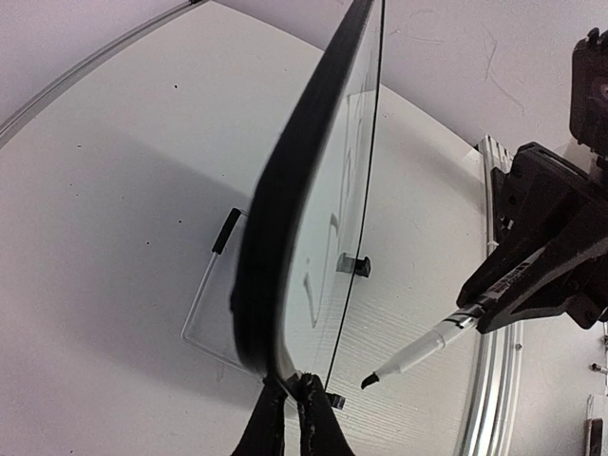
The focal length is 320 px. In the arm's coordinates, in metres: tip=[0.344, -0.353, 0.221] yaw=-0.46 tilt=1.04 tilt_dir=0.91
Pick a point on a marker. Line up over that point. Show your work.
Marker: at (463, 320)
Going straight down, the gripper lands at: (222, 394)
Error right in the picture ~ 0.064 m
Error up in the picture ~ 0.020 m
Picture right, in the arm's axes = (cos(yaw), sin(yaw)) = (cos(-0.46), sin(-0.46)) = (0.896, -0.444)
Picture up, in the arm's axes = (-sin(yaw), cos(yaw)) = (0.444, 0.896)
Move = error right * picture right + error up * picture up = 0.064 * (0.896, -0.444) + 0.020 * (0.444, 0.896) = (0.066, -0.010) m
Target = tip + move = (0.344, -0.353) + (0.066, -0.010) = (0.410, -0.363) m
Length of the move = sqrt(0.066**2 + (-0.010)**2) = 0.067 m
Lined up before moving (within 0.02 m)? 0.067 >= 0.02, so no
